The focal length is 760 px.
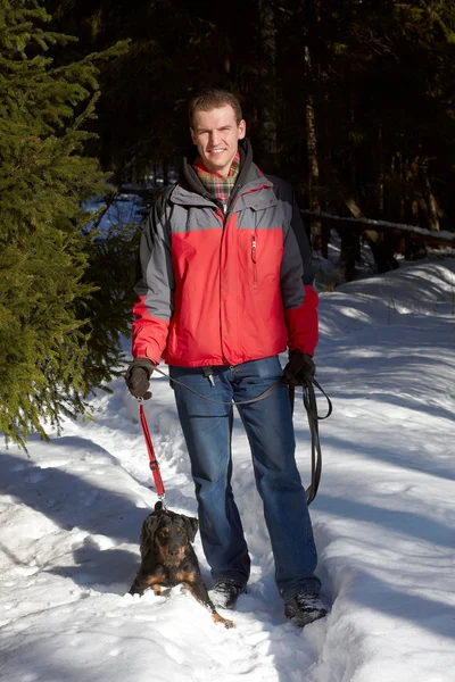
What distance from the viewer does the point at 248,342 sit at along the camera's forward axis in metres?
3.67

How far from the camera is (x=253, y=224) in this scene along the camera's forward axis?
3.59 m

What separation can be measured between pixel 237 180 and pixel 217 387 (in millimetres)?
1017

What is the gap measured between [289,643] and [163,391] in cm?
538

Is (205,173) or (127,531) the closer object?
(205,173)

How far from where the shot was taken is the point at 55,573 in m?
4.54

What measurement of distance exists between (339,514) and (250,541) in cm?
64

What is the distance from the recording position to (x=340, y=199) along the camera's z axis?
15.5 meters

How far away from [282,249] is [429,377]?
5747 mm

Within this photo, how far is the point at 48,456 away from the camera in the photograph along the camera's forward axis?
675 centimetres

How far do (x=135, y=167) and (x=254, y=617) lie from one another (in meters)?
10.7

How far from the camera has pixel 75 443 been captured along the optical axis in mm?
7191

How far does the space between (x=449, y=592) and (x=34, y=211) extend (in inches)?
112

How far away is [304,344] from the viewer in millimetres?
3760

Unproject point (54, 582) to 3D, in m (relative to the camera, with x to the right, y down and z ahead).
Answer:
(-1.00, 1.39, 4.37)

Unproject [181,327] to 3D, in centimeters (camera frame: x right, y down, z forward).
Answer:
(-23, -6, 371)

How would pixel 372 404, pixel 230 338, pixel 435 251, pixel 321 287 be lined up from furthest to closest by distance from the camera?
1. pixel 435 251
2. pixel 321 287
3. pixel 372 404
4. pixel 230 338

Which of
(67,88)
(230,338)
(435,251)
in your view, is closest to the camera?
(230,338)

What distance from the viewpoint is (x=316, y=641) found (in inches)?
139

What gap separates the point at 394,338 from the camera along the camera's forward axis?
11758 mm

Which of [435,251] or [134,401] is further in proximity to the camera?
[435,251]

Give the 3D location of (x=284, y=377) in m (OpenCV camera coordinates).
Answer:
(0.29, 0.18, 3.78)

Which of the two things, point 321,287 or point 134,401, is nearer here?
point 134,401
